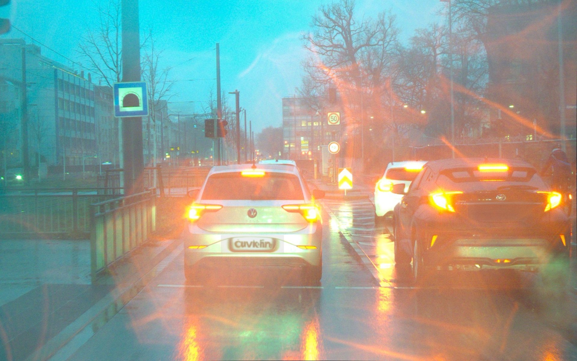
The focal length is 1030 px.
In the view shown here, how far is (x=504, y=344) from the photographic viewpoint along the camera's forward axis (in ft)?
36.7

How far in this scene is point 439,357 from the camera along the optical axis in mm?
11320

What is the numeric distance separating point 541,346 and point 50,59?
33.4 ft

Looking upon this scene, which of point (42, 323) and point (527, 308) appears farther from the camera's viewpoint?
point (527, 308)

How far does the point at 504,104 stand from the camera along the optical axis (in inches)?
442

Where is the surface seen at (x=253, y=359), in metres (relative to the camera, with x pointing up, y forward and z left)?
(-2.10, 11.91, 0.38)

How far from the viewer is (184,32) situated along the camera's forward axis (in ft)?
58.6

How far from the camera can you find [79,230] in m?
21.9

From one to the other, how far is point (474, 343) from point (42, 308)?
459 centimetres

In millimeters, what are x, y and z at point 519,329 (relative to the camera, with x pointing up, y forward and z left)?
(-1656, 11223, -2539)

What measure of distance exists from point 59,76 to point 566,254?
9724 millimetres

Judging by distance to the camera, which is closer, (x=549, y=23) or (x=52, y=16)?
(x=549, y=23)

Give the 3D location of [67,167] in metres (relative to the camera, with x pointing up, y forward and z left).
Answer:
(0.16, 17.67, 3.77)

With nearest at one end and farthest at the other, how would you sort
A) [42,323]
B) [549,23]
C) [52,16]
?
[42,323], [549,23], [52,16]

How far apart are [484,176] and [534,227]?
30.1 inches

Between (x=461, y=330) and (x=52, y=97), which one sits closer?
(x=461, y=330)

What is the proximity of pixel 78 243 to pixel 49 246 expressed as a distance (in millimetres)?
528

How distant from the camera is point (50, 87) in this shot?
17686mm

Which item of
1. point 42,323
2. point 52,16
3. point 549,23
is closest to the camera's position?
point 42,323

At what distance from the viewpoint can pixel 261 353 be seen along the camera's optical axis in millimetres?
11901

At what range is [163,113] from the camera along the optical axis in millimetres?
17888

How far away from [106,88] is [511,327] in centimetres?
919

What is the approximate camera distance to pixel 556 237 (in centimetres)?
1117
